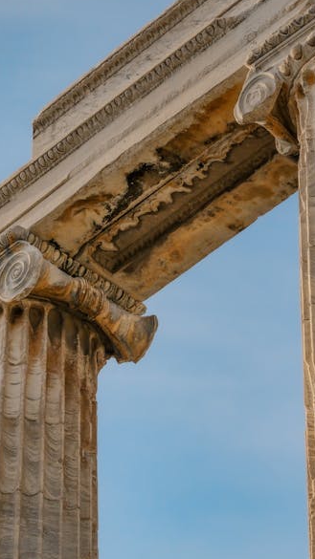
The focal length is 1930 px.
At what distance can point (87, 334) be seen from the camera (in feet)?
83.9

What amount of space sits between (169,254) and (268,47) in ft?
14.6

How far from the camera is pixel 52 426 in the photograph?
79.8 feet

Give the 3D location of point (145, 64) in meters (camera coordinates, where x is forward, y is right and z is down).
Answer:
(25.64, -0.17, -2.86)

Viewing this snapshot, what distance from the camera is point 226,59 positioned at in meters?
23.7

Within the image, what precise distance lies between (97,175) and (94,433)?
333 cm

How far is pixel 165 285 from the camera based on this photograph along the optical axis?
86.2ft

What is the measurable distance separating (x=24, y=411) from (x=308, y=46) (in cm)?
617

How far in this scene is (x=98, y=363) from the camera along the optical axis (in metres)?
25.7

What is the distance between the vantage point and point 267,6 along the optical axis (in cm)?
2353

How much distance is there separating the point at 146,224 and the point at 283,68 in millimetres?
4509

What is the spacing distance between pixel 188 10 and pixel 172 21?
0.28 metres

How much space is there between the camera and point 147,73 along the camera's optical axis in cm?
2486

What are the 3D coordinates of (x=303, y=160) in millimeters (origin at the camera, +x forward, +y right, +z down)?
(20423, 1547, -1264)

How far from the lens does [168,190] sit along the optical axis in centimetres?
2481

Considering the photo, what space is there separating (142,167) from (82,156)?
1224 mm

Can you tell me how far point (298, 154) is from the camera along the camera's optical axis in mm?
21924

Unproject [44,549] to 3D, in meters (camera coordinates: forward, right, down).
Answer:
(23.14, -1.36, 3.25)
